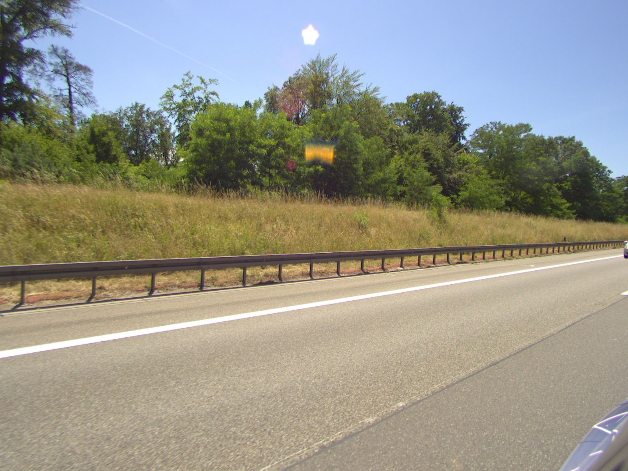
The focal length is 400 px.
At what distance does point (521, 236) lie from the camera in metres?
31.1

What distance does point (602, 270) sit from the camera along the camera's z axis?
16152 mm

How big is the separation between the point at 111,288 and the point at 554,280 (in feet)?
42.0

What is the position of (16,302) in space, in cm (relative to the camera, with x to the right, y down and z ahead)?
(-601, 130, 762)

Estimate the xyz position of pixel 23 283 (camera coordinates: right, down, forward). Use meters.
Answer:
(-6.65, 1.05, 8.65)

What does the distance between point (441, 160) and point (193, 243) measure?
4426 cm

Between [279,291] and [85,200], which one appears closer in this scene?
[279,291]

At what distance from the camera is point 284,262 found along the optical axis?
12.1 metres

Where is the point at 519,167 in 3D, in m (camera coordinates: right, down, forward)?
(28.28, -9.14, 56.54)

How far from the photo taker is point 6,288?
8.00 m

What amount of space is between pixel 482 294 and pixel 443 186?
138 ft

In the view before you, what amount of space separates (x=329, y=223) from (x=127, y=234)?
8332 millimetres

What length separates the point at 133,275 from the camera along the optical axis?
10.4 meters

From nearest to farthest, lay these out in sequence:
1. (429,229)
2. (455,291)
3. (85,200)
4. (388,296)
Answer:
1. (388,296)
2. (455,291)
3. (85,200)
4. (429,229)

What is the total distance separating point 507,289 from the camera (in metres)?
10.6

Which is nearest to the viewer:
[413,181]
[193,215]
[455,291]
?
[455,291]

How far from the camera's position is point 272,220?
1647 centimetres

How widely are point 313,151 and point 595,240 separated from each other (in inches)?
1086

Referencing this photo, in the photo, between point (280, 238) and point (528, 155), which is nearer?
point (280, 238)

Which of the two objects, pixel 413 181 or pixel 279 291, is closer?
pixel 279 291

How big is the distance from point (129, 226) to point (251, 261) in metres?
4.37

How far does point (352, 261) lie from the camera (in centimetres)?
1631

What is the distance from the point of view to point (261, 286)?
10.9 meters
